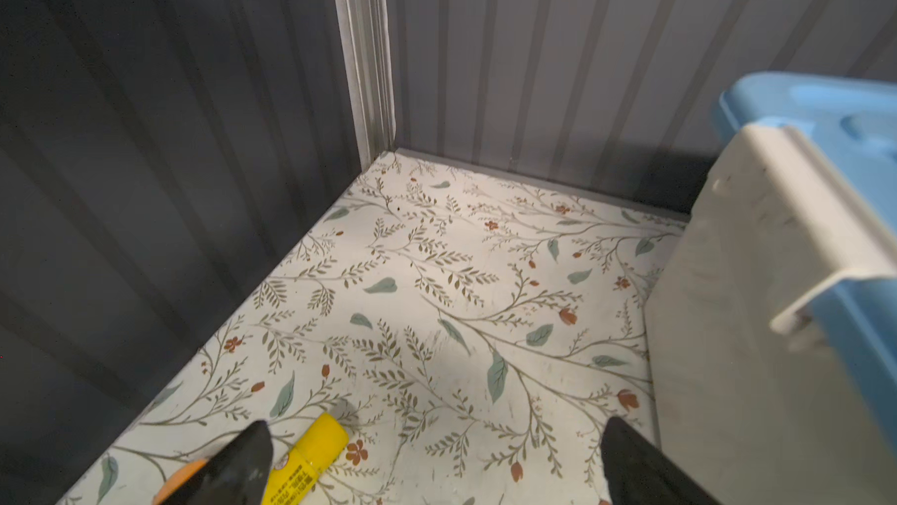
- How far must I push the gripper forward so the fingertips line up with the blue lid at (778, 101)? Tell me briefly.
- About 12.3 centimeters, forward only.
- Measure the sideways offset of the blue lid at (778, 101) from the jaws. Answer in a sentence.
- My estimate is 18.2 centimeters to the right.
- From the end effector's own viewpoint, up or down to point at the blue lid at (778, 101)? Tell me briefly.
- Looks like up.
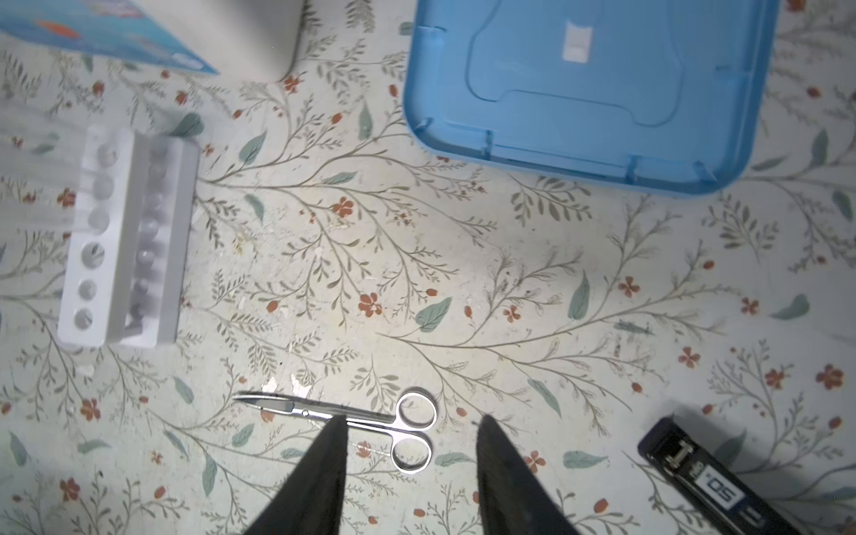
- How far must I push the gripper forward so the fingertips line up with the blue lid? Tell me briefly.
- About 18.8 centimeters, forward only.
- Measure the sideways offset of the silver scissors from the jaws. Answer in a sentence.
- My estimate is 1.5 centimeters to the left.
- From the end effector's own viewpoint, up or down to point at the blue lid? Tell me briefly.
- Looks like up.
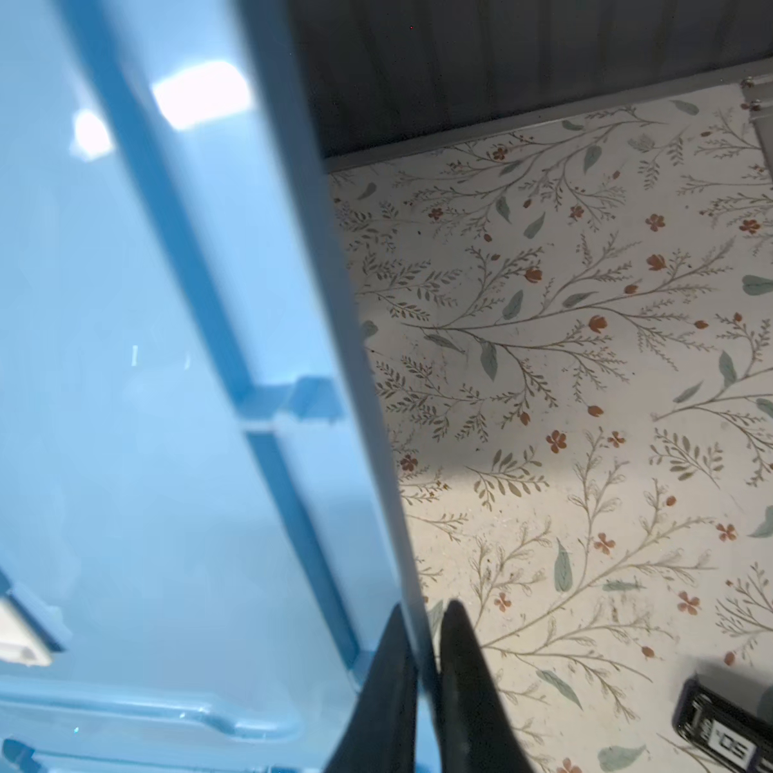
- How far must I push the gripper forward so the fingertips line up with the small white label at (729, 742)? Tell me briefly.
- About 6.8 centimeters, forward only.
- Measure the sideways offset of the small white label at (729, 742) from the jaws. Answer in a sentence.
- My estimate is 17.2 centimeters to the right.
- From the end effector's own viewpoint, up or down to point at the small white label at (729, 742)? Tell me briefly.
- Looks like down.
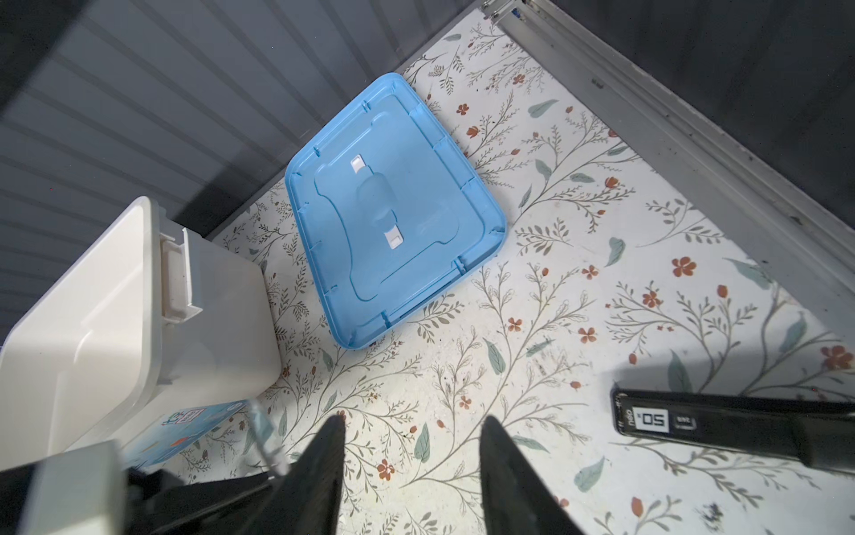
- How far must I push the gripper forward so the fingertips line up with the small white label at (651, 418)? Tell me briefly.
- About 7.5 centimeters, forward only.
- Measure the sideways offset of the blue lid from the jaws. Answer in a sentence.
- My estimate is 1.2 centimeters to the left.
